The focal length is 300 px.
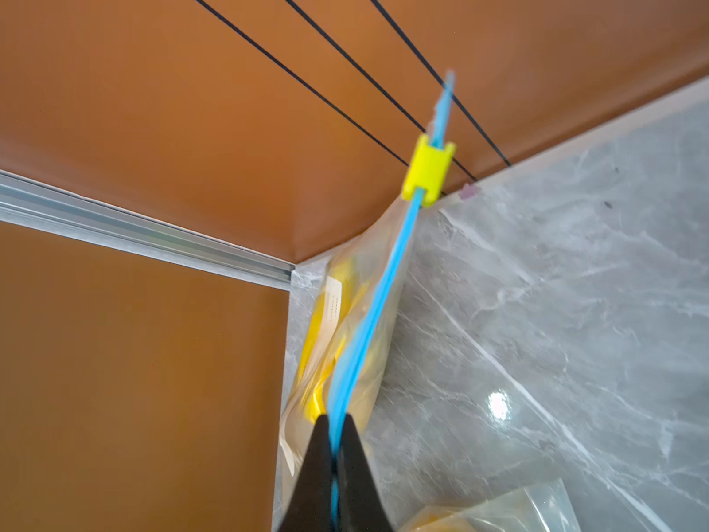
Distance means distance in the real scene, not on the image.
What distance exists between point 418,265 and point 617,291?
0.17 m

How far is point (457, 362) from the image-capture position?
293 mm

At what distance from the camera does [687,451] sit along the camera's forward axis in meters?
0.19

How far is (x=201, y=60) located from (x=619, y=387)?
36.0 centimetres

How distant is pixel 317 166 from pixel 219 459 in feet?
1.37

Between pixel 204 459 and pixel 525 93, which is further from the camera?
pixel 204 459

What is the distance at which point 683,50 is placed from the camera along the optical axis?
0.22 meters

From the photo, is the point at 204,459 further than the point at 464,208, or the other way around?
the point at 204,459

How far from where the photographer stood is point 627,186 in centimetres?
23.3

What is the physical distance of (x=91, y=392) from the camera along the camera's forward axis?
13.93 inches

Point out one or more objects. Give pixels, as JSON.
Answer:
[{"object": "yellow slider", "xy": [428, 172]}]

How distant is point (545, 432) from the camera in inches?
9.23

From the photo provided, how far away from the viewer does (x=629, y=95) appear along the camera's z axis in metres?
0.25

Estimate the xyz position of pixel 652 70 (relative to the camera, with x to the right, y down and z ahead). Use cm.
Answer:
(22.1, -13.6, 23.3)

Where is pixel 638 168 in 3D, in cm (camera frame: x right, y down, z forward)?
(20.8, -6.7, 23.1)

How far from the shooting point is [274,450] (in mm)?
488

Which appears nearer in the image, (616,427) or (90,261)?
(616,427)

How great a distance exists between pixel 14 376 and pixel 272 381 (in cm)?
32.1
